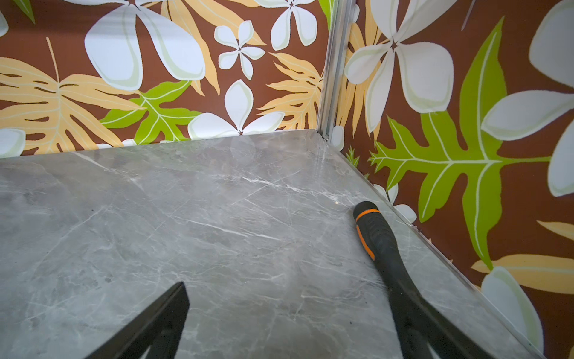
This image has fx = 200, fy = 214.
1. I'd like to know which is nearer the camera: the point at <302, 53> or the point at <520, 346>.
point at <520, 346>
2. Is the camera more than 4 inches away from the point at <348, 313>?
Yes.
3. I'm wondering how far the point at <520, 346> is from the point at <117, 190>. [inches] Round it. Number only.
19
